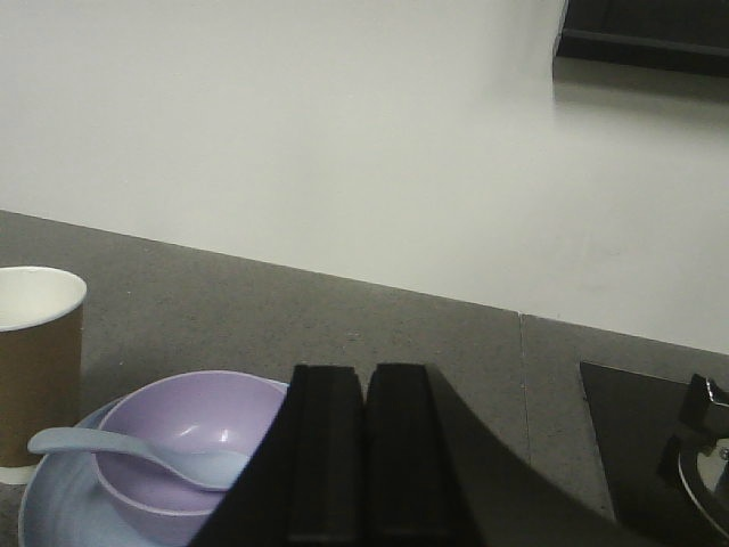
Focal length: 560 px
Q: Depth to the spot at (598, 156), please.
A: 63.7 centimeters
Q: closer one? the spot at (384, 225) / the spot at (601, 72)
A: the spot at (601, 72)
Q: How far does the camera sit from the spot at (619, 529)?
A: 6.5 centimeters
